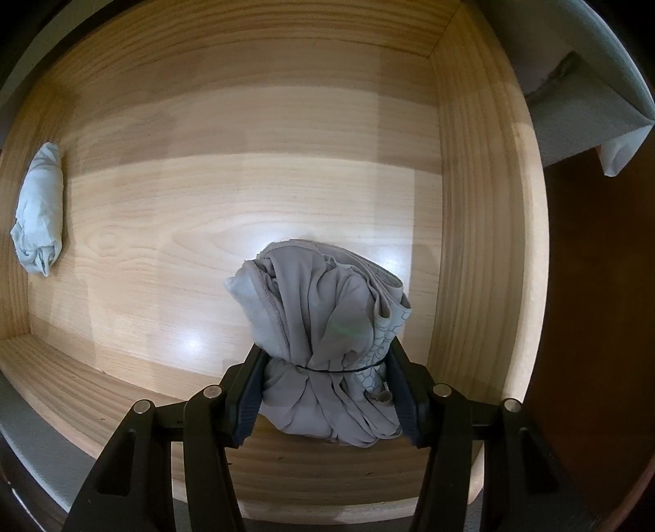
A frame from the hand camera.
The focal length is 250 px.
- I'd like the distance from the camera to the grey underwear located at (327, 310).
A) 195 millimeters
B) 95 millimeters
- B
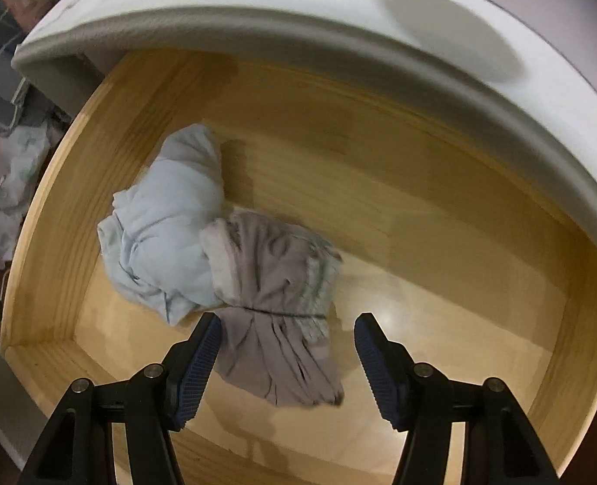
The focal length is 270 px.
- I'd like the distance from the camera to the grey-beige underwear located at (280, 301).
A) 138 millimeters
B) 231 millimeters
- A
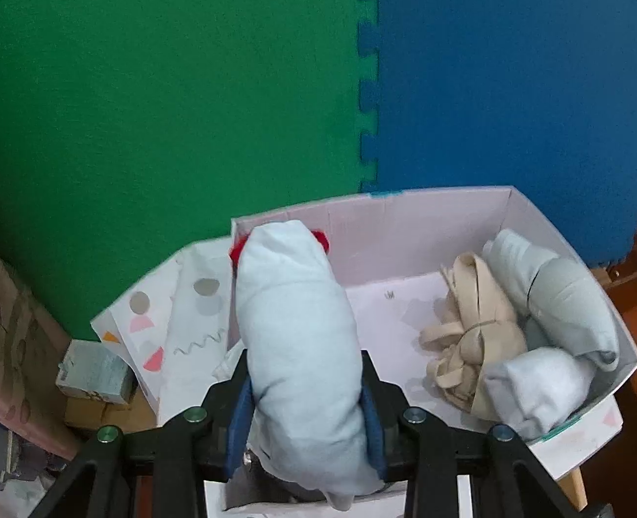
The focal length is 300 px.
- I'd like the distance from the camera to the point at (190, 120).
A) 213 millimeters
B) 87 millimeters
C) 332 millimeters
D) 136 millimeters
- C
